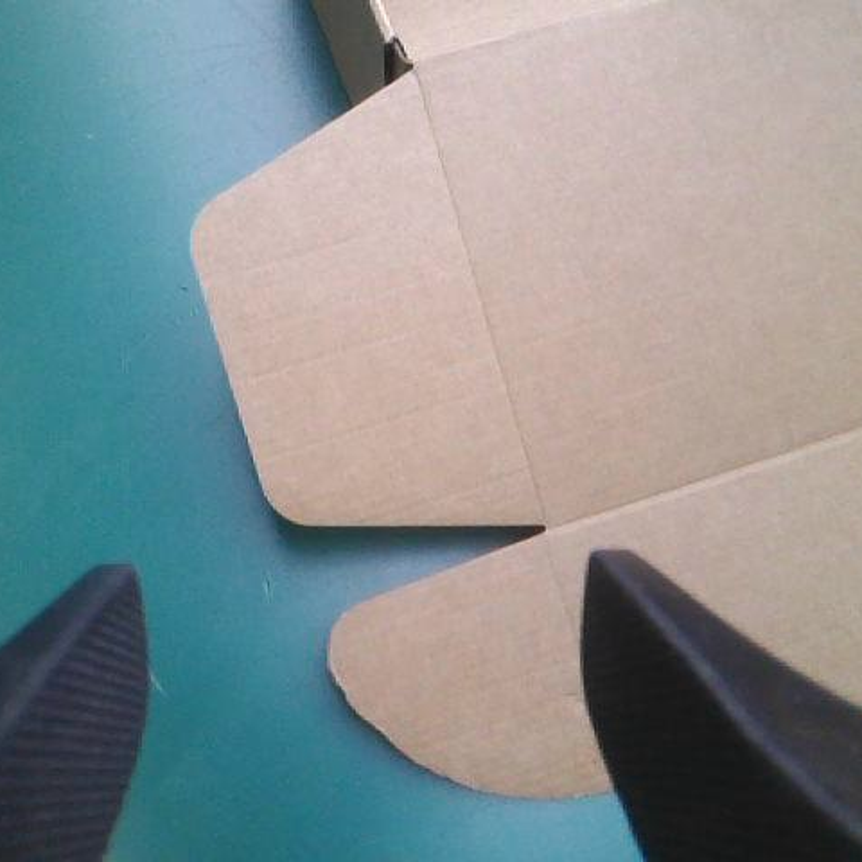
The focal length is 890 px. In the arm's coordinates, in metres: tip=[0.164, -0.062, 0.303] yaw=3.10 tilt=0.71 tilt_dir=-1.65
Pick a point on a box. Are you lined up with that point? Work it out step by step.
Box: pixel (685, 322)
Spot straight below the gripper: (345, 679)
Offset right in the picture ~ 0.137 m
Offset up in the picture ~ 0.130 m
Picture right, in the arm's axes = (cos(yaw), sin(yaw)) = (cos(3.10), sin(3.10)) = (-0.999, 0.042)
Picture up, in the arm's axes = (-sin(yaw), cos(yaw)) = (-0.042, -0.999)
Move = offset right * picture right + offset up * picture up = 0.137 * (-0.999, 0.042) + 0.130 * (-0.042, -0.999) = (-0.142, -0.124) m
New position = tip + move = (0.164, -0.062) + (-0.142, -0.124) = (0.022, -0.186) m
Length of the move = sqrt((-0.142)**2 + (-0.124)**2) = 0.189 m
Lined up (within 0.02 m)? 0.189 >= 0.02, so no
